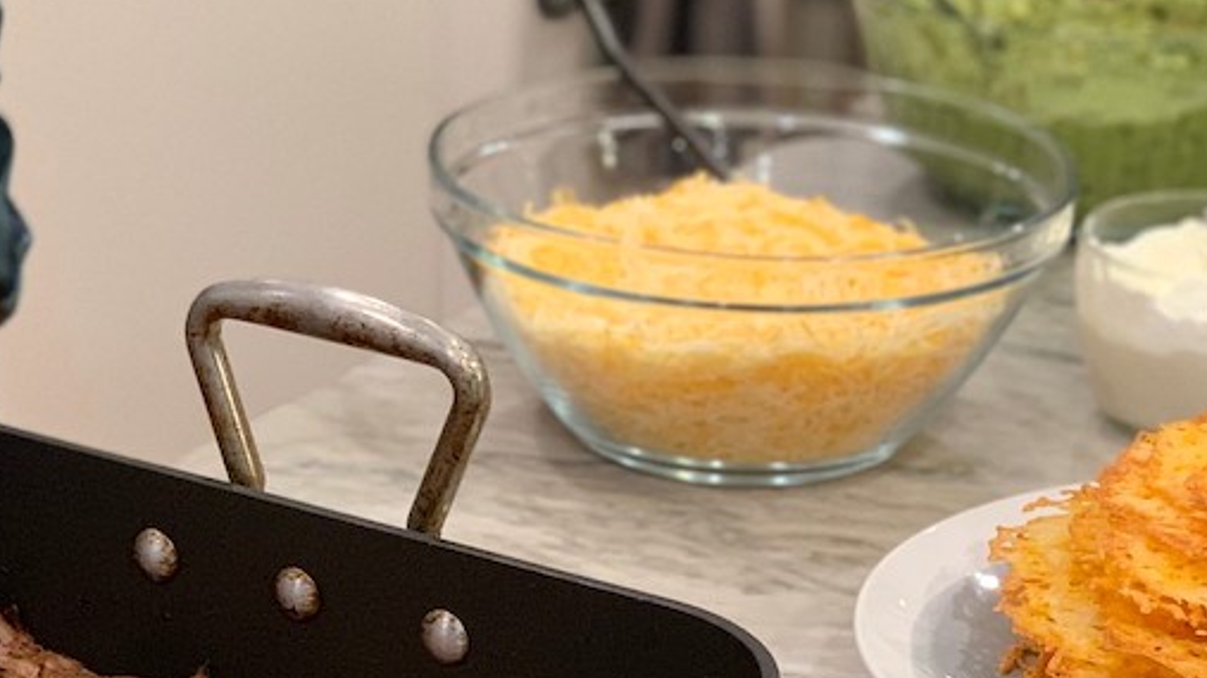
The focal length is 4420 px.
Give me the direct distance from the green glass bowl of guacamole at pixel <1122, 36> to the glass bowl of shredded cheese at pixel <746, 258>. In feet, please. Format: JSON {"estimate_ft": 1.1}
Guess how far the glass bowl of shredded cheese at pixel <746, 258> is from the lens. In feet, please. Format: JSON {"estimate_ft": 5.5}
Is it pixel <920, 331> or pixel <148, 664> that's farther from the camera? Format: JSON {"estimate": "pixel <920, 331>"}
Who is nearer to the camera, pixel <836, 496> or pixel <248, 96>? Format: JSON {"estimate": "pixel <836, 496>"}
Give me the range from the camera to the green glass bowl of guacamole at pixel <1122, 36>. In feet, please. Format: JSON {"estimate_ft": 6.4}
